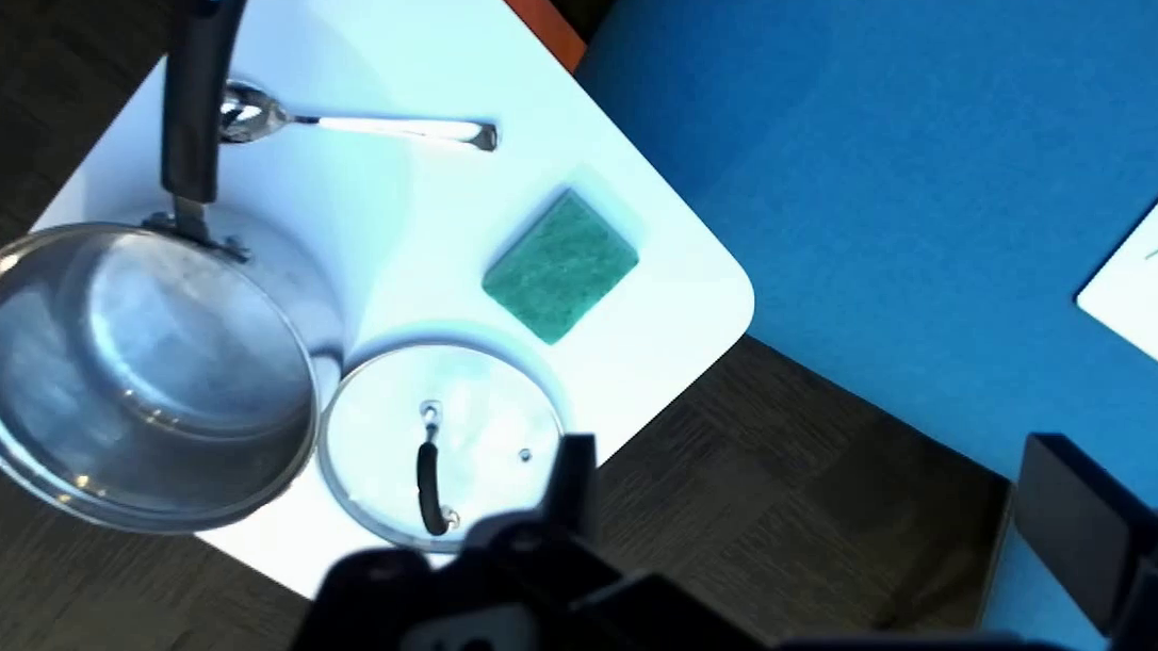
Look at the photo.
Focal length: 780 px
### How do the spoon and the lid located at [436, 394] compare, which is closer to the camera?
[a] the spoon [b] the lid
a

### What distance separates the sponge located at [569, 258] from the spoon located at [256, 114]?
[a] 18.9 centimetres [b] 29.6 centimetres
a

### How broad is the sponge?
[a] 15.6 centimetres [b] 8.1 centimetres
b

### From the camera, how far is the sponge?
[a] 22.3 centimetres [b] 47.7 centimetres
b

